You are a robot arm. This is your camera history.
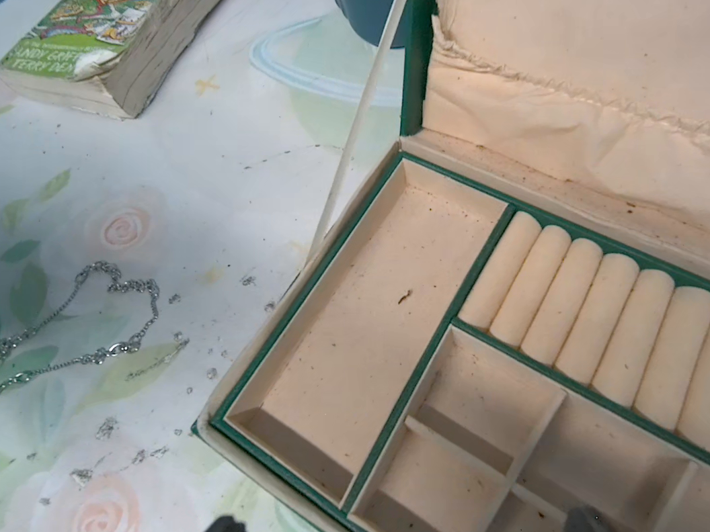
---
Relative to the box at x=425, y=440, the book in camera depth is farther.
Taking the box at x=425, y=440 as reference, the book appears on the left side in the photo.
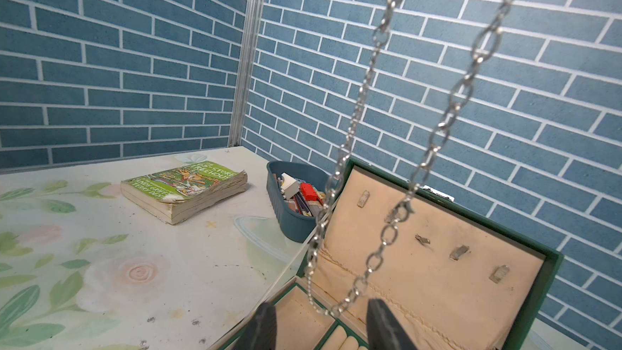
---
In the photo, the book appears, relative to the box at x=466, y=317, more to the left.
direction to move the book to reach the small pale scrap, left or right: right
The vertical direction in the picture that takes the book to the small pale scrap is down.
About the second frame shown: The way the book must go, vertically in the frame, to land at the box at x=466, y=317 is down.
